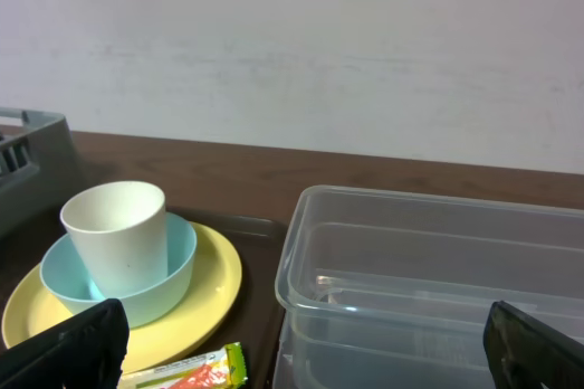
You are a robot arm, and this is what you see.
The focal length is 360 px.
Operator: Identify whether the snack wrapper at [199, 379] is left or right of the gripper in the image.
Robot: left
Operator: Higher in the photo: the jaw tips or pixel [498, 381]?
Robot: the jaw tips
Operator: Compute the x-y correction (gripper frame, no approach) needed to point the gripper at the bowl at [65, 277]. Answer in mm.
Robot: left by 189 and down by 104
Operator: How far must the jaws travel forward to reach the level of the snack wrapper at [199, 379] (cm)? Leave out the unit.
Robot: 9.6
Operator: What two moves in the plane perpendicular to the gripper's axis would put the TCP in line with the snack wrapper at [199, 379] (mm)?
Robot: left by 68 and down by 137
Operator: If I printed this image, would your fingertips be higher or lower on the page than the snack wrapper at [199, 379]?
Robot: higher
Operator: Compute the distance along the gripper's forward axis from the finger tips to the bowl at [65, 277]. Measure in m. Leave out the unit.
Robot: 0.162
